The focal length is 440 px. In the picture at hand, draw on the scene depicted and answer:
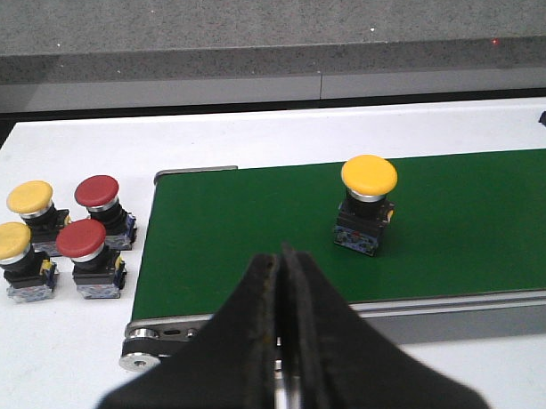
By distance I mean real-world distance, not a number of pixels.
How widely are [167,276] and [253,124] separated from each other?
0.288 metres

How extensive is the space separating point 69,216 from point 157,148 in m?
0.151

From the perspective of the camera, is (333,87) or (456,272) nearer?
(456,272)

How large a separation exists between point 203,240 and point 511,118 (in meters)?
0.442

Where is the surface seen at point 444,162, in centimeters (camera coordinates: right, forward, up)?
(16.3, 41.4, 4.0)

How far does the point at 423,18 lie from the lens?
0.557 metres

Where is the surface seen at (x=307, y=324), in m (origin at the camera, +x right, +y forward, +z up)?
(0.006, 0.082, -0.022)

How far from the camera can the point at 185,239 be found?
1.192 feet

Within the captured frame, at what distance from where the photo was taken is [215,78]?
55.8 cm

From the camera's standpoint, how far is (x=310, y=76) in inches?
22.00

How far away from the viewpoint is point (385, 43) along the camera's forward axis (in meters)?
0.519

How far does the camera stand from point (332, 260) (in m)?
0.344

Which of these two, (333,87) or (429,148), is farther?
(333,87)

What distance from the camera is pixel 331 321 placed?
82mm

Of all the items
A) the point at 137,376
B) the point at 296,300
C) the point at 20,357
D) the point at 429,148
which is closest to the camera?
the point at 137,376

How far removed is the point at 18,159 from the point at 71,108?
0.099 m

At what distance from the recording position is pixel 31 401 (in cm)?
34.7

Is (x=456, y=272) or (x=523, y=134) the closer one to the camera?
(x=456, y=272)

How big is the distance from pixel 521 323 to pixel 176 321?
0.281 meters

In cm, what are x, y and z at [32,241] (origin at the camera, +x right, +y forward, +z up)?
(-22.5, 41.8, -3.4)

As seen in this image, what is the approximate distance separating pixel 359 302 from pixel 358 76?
0.344 m

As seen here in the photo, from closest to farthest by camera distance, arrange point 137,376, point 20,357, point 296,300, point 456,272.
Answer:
point 137,376 → point 296,300 → point 456,272 → point 20,357

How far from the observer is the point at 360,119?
0.572 meters
